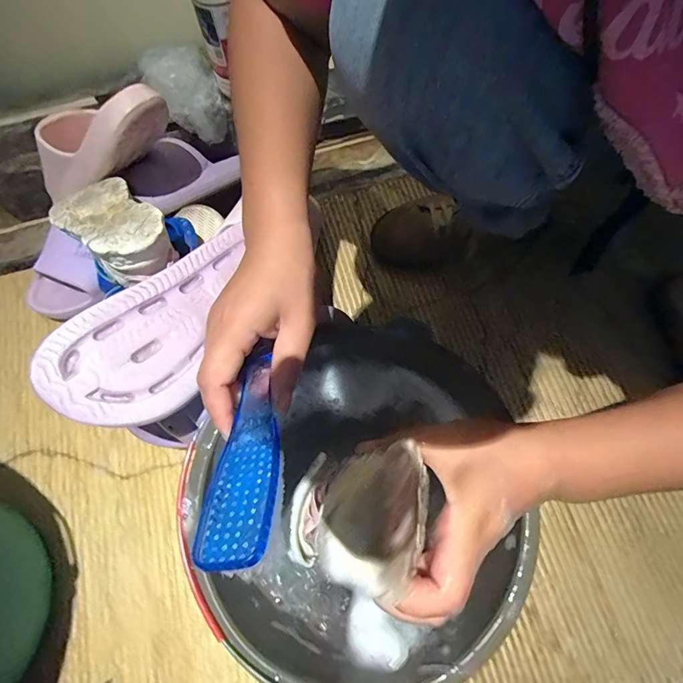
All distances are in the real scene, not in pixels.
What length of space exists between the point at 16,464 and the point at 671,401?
67.6 centimetres

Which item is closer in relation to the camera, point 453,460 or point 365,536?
point 365,536

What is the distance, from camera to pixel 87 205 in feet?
1.259

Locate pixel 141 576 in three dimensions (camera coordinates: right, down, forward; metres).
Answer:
(-0.229, 0.269, 0.448)

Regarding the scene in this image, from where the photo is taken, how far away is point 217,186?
527 mm

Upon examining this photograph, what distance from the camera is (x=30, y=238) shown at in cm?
61.7

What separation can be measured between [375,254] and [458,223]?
12.0cm

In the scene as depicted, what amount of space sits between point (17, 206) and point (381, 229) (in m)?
0.532

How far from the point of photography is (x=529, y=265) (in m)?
0.518

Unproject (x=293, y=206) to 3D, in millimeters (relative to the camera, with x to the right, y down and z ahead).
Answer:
(-35, -99, 286)

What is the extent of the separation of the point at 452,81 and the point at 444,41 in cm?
1.9

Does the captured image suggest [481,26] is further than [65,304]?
No

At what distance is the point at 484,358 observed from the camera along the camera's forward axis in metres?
0.524

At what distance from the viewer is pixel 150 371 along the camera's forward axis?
31.2 centimetres

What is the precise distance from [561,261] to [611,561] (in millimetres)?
360

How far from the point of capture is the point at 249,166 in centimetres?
29.3

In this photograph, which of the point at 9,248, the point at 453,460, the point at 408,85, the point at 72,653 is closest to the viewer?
the point at 408,85

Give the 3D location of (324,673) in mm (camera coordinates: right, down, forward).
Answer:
(-12, 241, 284)

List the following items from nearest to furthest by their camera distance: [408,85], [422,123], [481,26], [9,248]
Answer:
[481,26] < [408,85] < [422,123] < [9,248]

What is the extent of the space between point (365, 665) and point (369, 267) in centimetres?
44.2

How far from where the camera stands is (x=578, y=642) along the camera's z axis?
1.371 feet

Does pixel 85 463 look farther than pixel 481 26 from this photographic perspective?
Yes

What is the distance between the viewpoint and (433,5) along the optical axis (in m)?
0.175
